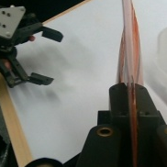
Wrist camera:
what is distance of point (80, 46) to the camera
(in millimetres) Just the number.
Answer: 451
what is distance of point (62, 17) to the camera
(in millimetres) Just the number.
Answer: 525
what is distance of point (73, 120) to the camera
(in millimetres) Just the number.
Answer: 355
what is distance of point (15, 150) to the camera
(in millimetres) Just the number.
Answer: 360
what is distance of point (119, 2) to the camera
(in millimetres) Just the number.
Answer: 501
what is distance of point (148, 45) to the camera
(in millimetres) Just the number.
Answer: 400
